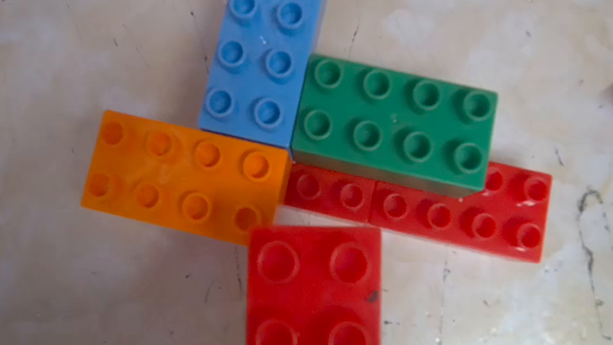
1. Does the orange brick seen at [179, 178] appear somewhere other than left of the photo's centre?
(a) no
(b) yes
(a)
2. Which way, right or left, should the robot turn its wrist to bring the green brick seen at [400, 128] to the middle of the picture?
(a) left
(b) right
(b)
3. If this photo were printed on thin paper and viewed through the back against a light, would the green brick seen at [400, 128] appear to the right or left of the orange brick seen at [179, 178]?
(a) left
(b) right
(a)
